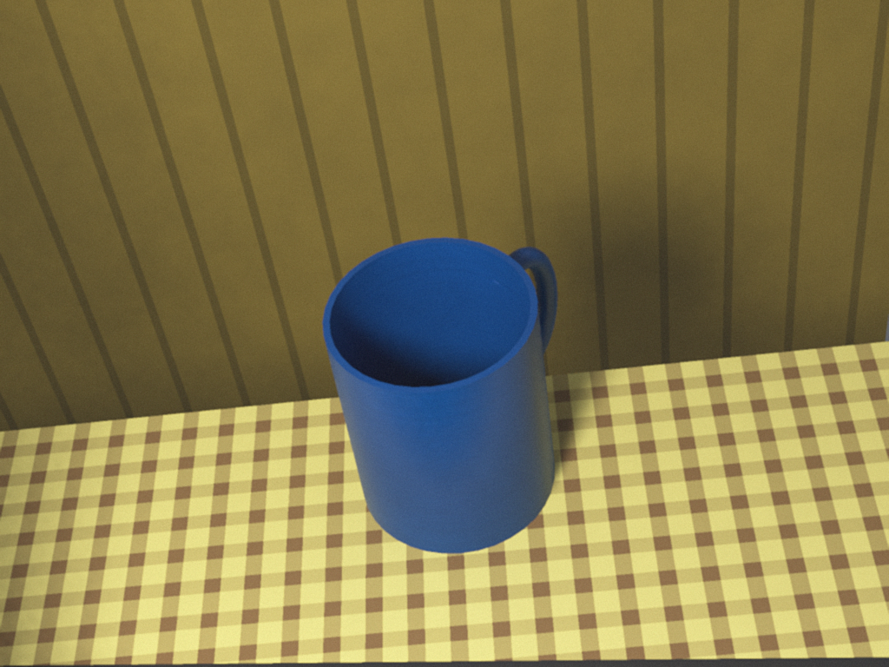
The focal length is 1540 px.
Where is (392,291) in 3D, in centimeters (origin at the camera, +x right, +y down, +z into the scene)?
(-2.3, -1.9, 69.3)

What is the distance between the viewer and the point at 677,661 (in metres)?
0.644

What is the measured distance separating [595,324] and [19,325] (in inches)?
17.52

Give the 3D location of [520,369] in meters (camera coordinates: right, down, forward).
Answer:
(0.031, 0.015, 0.635)

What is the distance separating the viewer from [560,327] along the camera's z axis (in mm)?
1203

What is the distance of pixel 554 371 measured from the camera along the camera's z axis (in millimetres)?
1238

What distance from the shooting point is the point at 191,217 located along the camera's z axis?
1.109 m

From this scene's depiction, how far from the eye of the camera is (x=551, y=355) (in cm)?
122.5

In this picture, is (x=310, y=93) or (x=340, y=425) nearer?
(x=340, y=425)

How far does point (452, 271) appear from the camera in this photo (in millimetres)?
690

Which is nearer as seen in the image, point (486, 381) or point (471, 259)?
point (486, 381)

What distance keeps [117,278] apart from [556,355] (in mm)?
347

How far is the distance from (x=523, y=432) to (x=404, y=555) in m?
0.087

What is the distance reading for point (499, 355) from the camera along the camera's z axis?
0.720 meters

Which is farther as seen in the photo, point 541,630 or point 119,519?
point 119,519

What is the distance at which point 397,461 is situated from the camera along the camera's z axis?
2.152ft

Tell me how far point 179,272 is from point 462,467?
0.545 m
